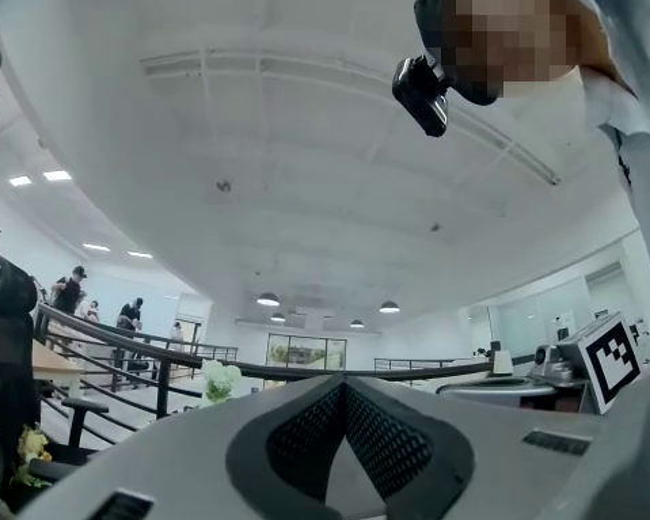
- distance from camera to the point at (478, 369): 1.3 metres
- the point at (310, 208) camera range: 3.9 metres
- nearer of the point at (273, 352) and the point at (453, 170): The point at (453, 170)
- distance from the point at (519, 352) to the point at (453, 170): 4.9 metres
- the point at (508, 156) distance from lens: 2.0 metres
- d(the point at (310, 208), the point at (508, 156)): 3.3 metres
